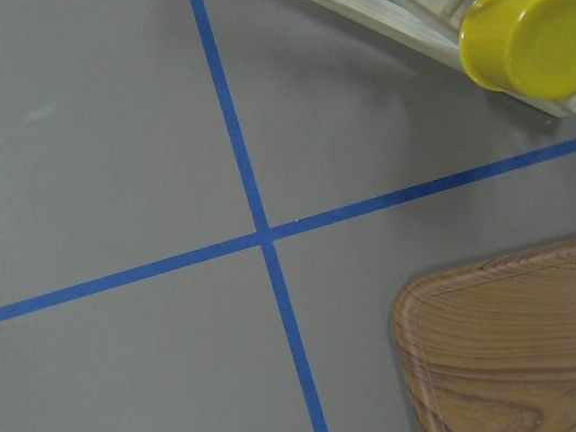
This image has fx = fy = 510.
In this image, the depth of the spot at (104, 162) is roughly 38.8 cm.
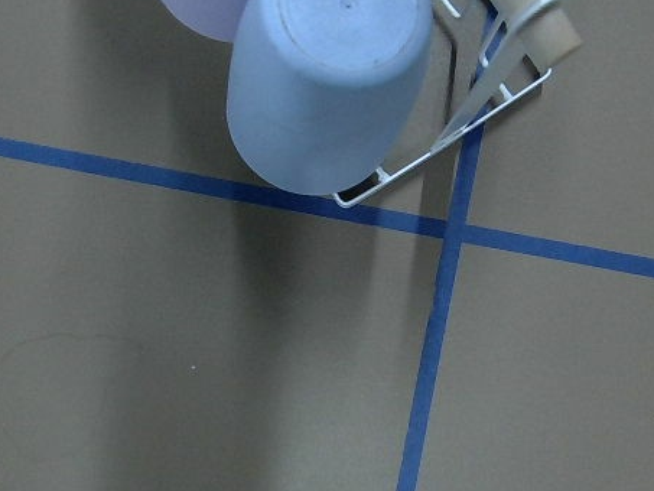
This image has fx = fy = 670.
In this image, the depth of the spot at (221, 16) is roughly 28.0 cm.
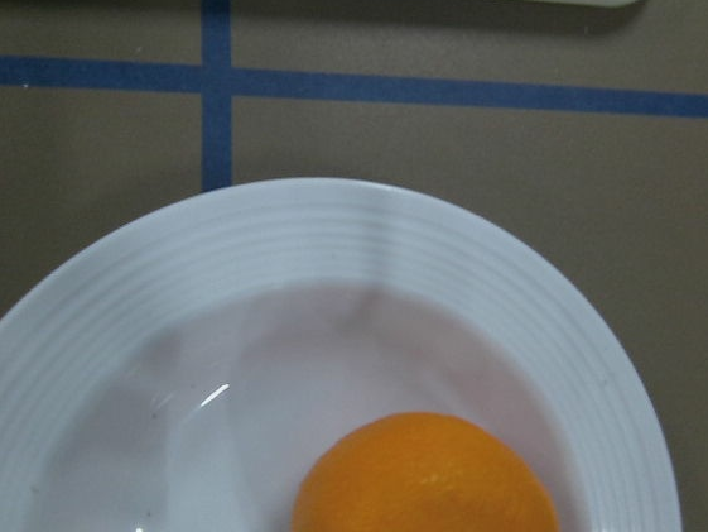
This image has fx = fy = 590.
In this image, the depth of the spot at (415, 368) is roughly 20.8 cm.
